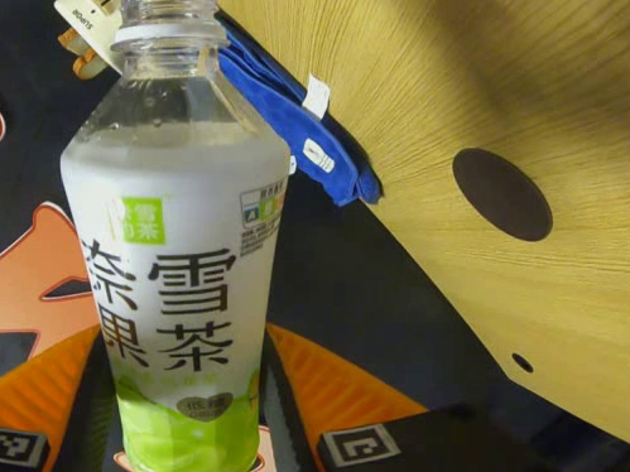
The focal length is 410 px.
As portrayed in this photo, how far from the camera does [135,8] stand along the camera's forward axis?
74 millimetres

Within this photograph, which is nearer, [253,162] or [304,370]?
[253,162]

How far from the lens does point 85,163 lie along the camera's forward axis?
2.87 inches

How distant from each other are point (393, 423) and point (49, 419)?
8.5 centimetres

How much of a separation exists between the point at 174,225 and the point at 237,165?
1.9cm

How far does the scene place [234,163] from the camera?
0.080m

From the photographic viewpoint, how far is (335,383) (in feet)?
0.384

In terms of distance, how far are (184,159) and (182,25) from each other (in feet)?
0.124

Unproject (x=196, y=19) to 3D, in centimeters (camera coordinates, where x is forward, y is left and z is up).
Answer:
(8.0, 2.5, 5.8)

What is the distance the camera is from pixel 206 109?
0.271ft

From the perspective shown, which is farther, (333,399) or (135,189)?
(333,399)

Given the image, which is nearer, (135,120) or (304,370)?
(135,120)

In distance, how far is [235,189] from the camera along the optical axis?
82 mm

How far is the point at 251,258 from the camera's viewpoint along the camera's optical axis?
9.7 centimetres

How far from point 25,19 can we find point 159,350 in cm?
69.9

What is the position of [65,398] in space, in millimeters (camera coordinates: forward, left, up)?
(89, 62, -56)

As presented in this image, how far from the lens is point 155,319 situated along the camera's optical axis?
0.304 ft

